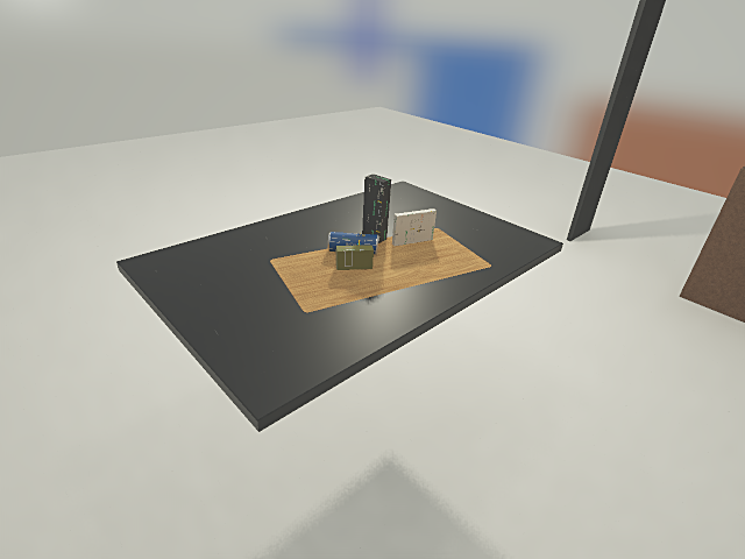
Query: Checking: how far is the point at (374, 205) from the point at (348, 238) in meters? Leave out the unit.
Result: 0.124
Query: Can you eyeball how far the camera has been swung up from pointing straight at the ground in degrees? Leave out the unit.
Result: 59
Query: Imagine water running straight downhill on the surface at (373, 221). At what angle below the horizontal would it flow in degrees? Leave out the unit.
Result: 90
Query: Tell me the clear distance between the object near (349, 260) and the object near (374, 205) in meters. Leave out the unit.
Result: 0.121
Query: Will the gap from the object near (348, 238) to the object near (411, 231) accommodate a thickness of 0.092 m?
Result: No.
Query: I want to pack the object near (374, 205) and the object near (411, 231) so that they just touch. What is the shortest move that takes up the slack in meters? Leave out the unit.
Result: 0.027
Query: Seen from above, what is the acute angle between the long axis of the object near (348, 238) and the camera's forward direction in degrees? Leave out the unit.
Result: 90
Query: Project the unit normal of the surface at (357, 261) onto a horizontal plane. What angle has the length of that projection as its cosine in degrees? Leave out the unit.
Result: 0
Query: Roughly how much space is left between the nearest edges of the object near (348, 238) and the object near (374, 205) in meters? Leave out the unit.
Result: 0.034
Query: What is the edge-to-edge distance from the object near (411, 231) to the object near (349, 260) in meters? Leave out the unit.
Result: 0.124
